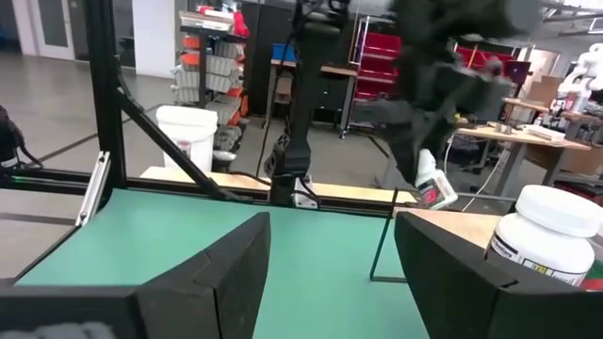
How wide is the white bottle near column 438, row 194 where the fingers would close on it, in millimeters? 34
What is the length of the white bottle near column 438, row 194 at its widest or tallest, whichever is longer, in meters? 0.060
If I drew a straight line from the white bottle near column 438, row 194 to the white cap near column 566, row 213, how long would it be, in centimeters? 14.5
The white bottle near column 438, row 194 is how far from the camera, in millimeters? 358
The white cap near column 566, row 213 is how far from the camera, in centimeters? 21.7
